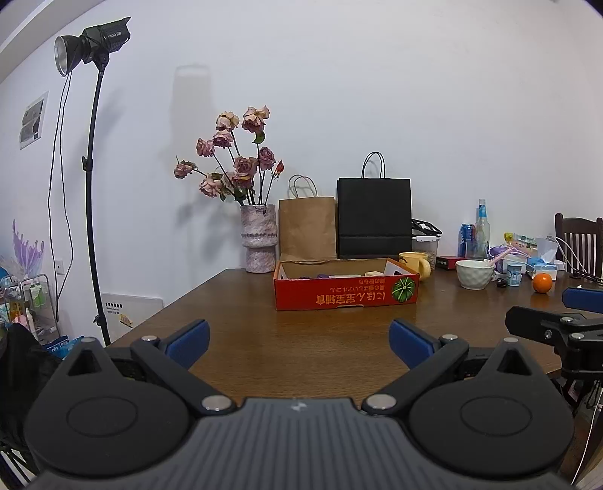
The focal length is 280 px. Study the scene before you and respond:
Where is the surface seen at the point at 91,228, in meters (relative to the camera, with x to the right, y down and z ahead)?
(-0.743, -0.080, 0.796)

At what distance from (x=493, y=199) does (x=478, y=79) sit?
551 mm

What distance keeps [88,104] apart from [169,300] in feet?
3.94

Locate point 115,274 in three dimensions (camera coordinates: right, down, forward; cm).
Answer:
(-92.4, 11.7, 118.3)

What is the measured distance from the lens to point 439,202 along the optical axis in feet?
3.27

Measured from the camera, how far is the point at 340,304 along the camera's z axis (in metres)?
0.60

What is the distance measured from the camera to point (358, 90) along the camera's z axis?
3.162 feet

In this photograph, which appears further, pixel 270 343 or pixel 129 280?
pixel 129 280

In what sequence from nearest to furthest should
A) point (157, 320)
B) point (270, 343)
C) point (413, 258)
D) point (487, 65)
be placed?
point (270, 343)
point (157, 320)
point (413, 258)
point (487, 65)

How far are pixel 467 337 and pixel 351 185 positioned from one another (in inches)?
25.34

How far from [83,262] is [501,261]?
188.3 cm

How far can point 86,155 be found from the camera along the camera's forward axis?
1.11 meters

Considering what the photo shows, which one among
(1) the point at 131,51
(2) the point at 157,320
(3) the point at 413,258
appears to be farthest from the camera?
(1) the point at 131,51

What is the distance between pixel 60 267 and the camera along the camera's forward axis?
1226 mm

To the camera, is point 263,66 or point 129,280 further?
point 129,280

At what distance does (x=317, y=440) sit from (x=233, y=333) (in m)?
0.47

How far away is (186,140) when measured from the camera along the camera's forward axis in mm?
1058

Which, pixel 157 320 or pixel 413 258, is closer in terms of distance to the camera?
pixel 157 320

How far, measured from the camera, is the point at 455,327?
1.499 ft

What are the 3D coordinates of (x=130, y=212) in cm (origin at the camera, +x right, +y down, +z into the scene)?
(-79.0, -18.2, 112.9)

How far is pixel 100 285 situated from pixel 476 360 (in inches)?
62.59

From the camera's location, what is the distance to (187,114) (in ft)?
3.42

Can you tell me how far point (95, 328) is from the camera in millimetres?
1246
